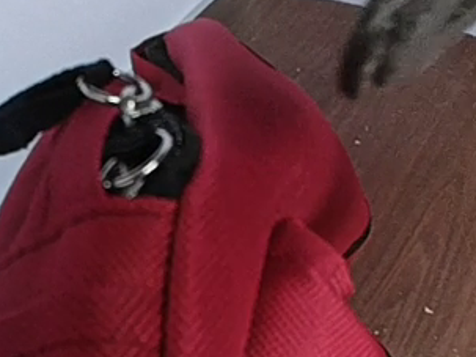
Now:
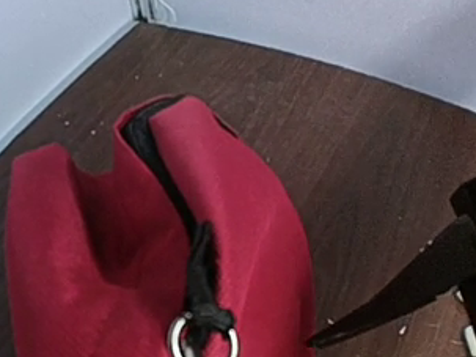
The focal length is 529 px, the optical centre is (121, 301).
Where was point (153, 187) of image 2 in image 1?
moved
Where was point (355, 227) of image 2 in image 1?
[460, 203]
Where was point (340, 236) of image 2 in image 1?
[442, 214]
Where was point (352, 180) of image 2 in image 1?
[457, 151]
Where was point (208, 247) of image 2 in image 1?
moved
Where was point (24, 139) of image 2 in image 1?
hidden
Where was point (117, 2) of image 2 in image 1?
out of view
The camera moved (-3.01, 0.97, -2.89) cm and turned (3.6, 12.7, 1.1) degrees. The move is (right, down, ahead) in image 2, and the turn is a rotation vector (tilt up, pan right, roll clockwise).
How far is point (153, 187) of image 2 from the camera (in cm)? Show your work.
In image 1: it moved, so can't triangulate
Depth ≈ 12.7 cm
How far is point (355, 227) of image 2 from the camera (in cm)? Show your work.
In image 1: (460, 203)
Lens distortion: too large to triangulate
Depth ≈ 50.2 cm
